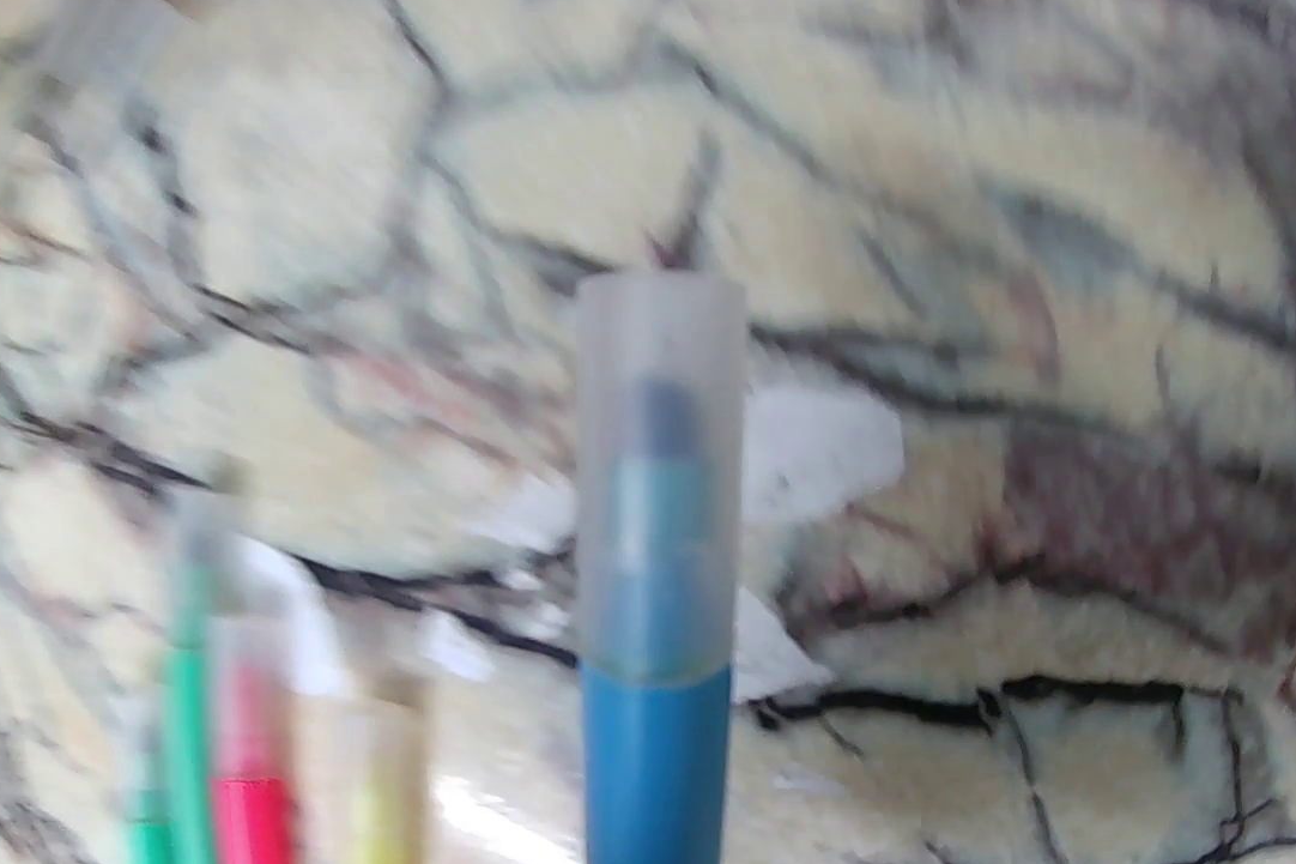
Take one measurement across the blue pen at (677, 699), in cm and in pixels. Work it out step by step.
Real span ≈ 1.4 cm
Edge pixels: (583, 699), (730, 700)
Span in the image = √((730 − 583)² + (700 − 699)²) = 147 px
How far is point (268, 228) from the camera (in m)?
0.166
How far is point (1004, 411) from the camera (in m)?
0.127
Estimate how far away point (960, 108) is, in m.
0.128
